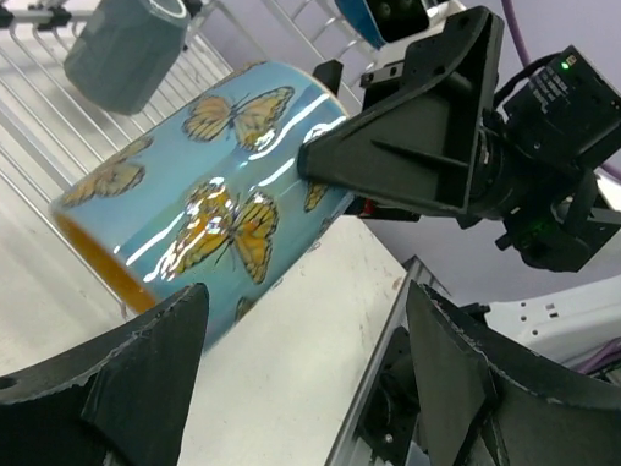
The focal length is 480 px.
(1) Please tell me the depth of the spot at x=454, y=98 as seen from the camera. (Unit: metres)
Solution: That's 0.220 m.
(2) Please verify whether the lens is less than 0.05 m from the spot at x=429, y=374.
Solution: no
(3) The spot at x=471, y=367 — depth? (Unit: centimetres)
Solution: Roughly 8.6 cm.
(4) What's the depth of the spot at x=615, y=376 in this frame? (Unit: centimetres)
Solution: Depth: 123.8 cm.
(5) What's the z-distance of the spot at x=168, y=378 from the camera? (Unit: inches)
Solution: The depth is 4.4 in.
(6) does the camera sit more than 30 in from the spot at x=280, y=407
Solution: no
